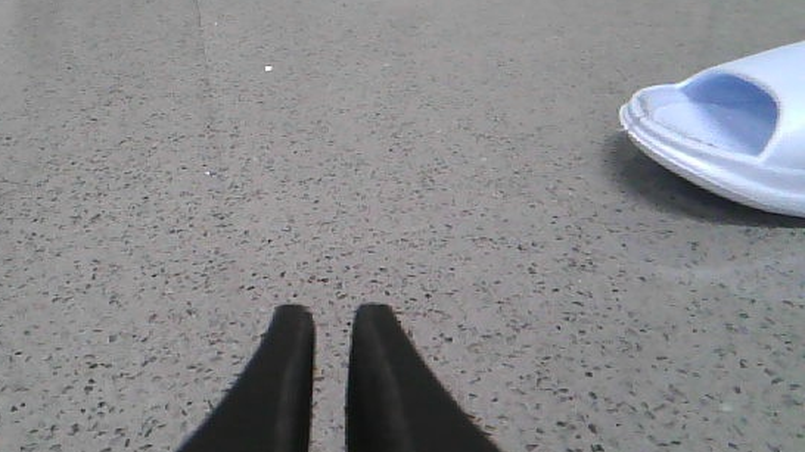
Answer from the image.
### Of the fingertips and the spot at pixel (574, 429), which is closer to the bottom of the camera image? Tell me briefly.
The spot at pixel (574, 429) is nearer the bottom of the camera image than the fingertips.

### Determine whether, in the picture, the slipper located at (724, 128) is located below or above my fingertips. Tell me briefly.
The slipper located at (724, 128) appears above the fingertips in the picture.

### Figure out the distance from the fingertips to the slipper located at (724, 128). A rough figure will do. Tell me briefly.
My estimate: 26 centimetres.

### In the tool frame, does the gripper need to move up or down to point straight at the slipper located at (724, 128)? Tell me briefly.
Move down.

